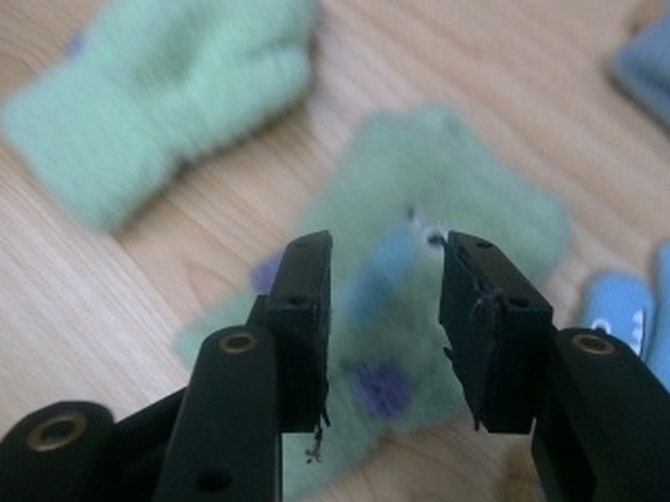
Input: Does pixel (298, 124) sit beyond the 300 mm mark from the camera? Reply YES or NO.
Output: NO
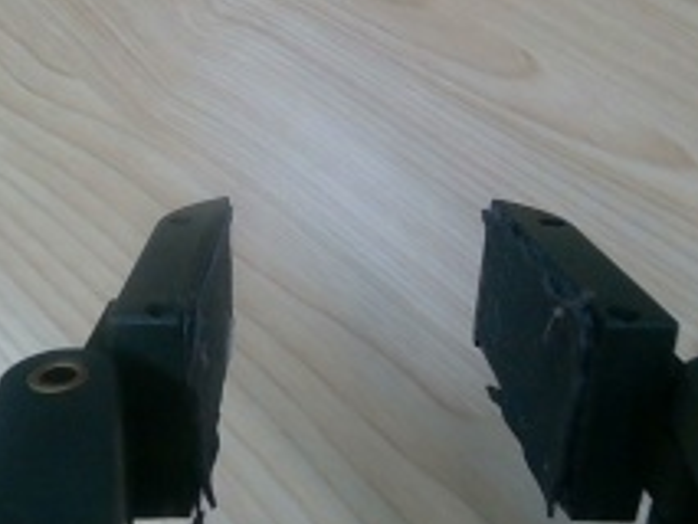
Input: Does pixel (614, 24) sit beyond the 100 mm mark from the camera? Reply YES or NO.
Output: YES
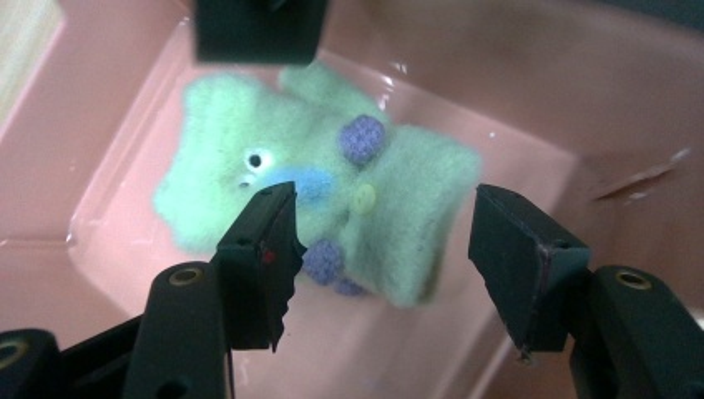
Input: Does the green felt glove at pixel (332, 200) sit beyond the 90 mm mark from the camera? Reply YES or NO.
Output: YES
